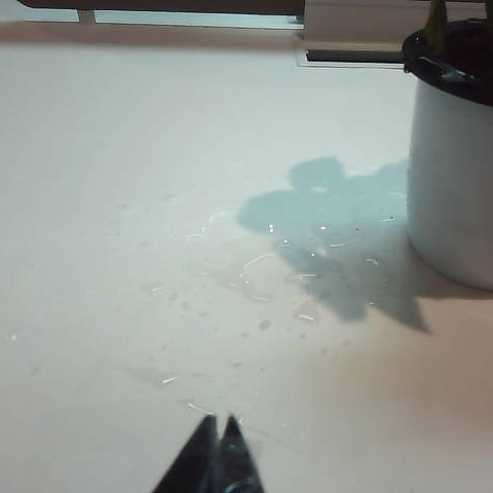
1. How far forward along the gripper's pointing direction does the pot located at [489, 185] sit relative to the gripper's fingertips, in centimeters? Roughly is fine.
roughly 16 cm
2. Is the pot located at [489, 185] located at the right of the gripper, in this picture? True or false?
true
